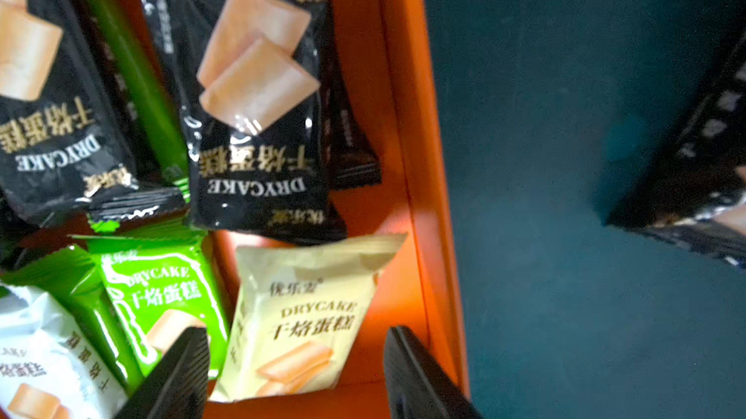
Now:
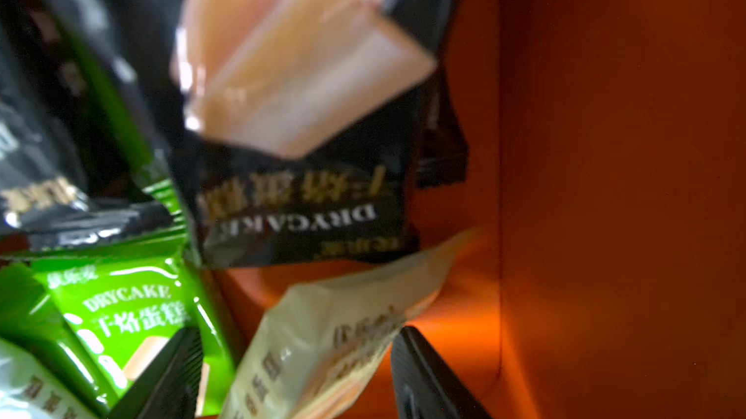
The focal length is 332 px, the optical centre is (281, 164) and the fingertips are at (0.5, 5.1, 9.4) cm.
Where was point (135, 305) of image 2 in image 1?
[161, 282]
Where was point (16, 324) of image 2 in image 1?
[65, 293]
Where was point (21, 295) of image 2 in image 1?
[73, 271]
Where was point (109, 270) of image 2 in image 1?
[147, 254]
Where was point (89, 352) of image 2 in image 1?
[120, 321]
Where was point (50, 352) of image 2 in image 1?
[86, 317]
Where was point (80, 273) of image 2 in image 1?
[125, 256]
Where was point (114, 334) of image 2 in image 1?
[142, 306]
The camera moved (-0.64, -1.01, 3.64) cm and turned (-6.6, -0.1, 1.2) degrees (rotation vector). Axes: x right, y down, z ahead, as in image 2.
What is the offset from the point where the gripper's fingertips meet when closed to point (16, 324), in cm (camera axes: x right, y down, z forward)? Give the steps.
In image 1: (65, 293)
Lens distortion: small
With the camera's turn undone = (65, 293) rotated by (6.6, 0.1, -1.2) degrees = (76, 255)
Shift in y = 255 - 324 = -69 px
Pixels from centre = 255 - 164 = 91 px
Depth = (focal length * move down - pixels from centre * move ahead) / shift = (332 * (-1.01) - 91 * 3.64) / (-69) = (-335.32 - 331.24) / (-69) = -666.56 / (-69) = 9.7 cm
Right of the camera ≈ -7.7 cm
Down from the camera ≈ 4.4 cm
From the fingertips = (right, down, depth) - fingertips = (-7.7, 4.4, 9.7) - (0.5, 5.1, 9.4) = (-8.2, -0.7, 0.3) cm
Between the fingers? no
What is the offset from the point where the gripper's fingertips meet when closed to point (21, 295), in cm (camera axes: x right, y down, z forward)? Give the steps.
In image 1: (73, 271)
Lens distortion: small
With the camera's turn undone = (73, 271) rotated by (6.6, 0.1, -1.2) degrees = (82, 234)
Shift in x = 82 - 21 = 61 px
Pixels from centre = 82 - 281 = -199 px
Depth = (focal length * move right - pixels from centre * move ahead) / shift = (332 * (-0.64) - (-199) * 3.64) / 61 = (-212.48 - (-724.36)) / 61 = 511.88 / 61 = 8.4 cm
Right of the camera ≈ -6.6 cm
Down from the camera ≈ 3.1 cm
From the fingertips = (right, down, depth) - fingertips = (-6.6, 3.1, 8.4) - (0.5, 5.1, 9.4) = (-7.1, -2.0, -1.0) cm
Between the fingers? no
